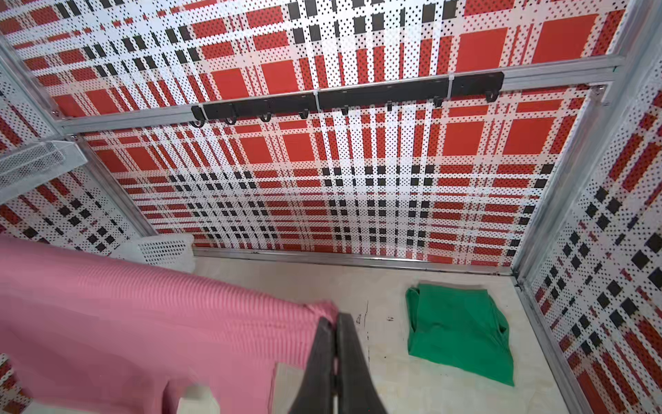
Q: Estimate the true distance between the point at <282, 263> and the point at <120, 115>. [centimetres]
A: ~55 cm
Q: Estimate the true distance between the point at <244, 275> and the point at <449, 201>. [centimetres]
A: ~63 cm
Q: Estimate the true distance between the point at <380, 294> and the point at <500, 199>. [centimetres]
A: ~36 cm
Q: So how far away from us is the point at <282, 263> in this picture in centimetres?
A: ~74 cm
